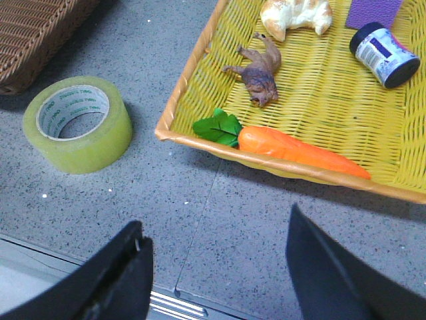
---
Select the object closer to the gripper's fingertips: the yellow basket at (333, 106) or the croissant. yellow basket
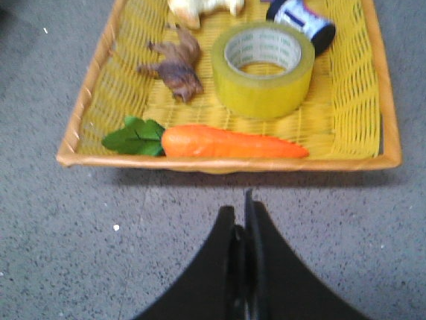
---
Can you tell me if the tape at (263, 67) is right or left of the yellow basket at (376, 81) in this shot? left
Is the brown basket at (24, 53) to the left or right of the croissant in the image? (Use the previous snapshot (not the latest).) left
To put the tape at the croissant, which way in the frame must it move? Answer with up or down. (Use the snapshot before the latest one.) up
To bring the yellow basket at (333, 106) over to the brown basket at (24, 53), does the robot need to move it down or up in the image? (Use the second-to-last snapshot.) up
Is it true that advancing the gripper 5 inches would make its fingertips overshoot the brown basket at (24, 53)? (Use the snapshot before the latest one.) no
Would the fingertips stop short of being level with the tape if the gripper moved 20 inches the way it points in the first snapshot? no
